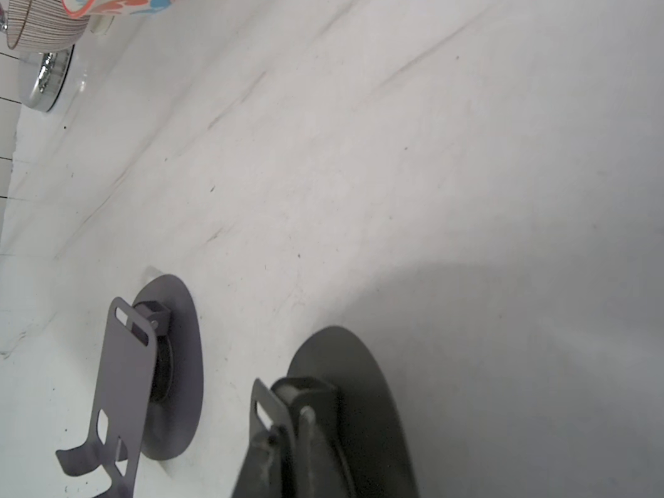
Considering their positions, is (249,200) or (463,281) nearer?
(463,281)

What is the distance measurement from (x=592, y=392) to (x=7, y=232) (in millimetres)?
619

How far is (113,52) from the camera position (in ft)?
0.996

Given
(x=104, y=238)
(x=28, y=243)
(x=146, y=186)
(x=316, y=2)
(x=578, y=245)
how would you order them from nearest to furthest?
1. (x=578, y=245)
2. (x=316, y=2)
3. (x=146, y=186)
4. (x=104, y=238)
5. (x=28, y=243)

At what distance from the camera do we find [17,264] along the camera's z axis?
1.474ft

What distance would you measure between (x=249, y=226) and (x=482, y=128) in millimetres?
100

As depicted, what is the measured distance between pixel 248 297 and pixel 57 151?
1.086ft

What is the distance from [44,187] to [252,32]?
0.344 meters

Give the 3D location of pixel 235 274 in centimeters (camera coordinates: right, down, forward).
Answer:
(-4.3, 1.0, 18.1)

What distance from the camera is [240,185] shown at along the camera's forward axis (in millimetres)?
183

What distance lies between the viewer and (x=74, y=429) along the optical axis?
0.950 ft

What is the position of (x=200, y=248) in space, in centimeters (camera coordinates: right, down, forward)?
(-6.6, -0.1, 20.1)

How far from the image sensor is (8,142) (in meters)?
0.582

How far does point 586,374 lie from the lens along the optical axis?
0.099 metres

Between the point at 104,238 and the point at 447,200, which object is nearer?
the point at 447,200

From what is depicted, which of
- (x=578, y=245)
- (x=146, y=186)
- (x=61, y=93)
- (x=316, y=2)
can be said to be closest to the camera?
(x=578, y=245)

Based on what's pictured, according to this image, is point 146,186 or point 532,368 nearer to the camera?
point 532,368

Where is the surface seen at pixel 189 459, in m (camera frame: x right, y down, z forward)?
(-0.066, 0.089, 0.195)

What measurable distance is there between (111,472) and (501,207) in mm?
208

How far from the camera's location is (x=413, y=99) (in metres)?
0.128

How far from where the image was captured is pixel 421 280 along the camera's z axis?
0.124 m

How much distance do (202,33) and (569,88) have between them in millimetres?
186

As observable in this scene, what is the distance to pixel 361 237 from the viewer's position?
13.8 centimetres
